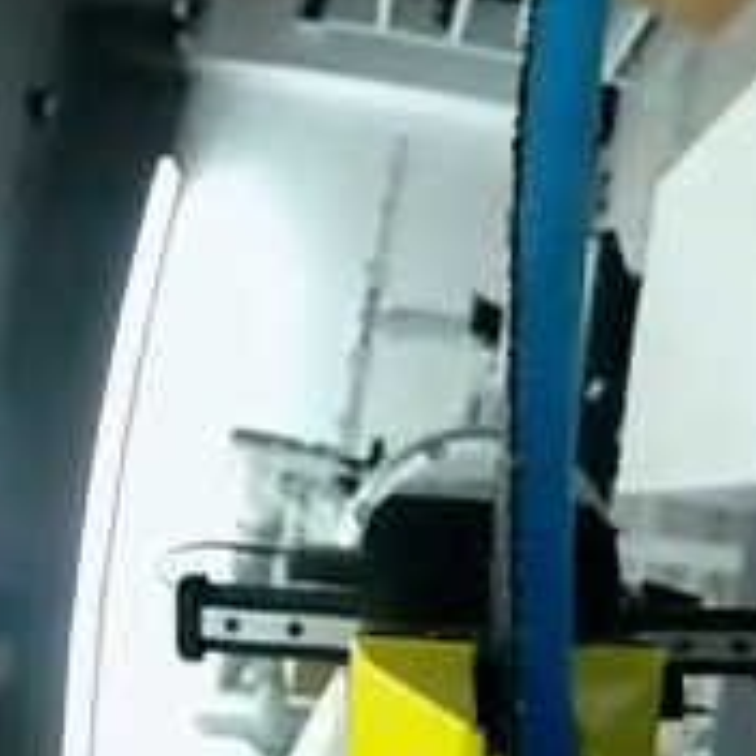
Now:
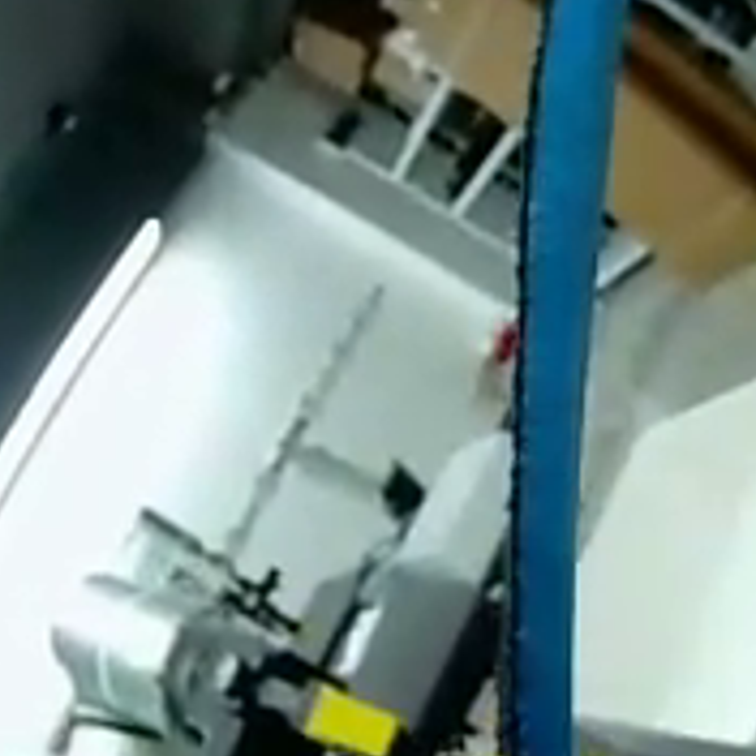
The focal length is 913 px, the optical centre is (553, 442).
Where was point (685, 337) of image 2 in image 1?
[710, 83]
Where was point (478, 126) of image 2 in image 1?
out of view
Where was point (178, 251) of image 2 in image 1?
[200, 176]
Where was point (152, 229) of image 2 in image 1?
[168, 167]
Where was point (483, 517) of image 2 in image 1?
hidden
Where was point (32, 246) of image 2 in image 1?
[59, 231]
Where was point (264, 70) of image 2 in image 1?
out of view
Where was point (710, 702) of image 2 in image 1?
out of view
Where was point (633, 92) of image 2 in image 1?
out of view
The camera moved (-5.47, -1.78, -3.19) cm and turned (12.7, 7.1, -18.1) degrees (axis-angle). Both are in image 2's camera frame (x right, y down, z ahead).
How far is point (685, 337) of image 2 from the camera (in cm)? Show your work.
Same point in image 1: (710, 83)
Lens distortion: too large to triangulate
Estimated depth ≈ 390.2 cm
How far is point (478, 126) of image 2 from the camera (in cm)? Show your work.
Same point in image 1: out of view, so can't triangulate
Estimated depth ≈ 467.4 cm
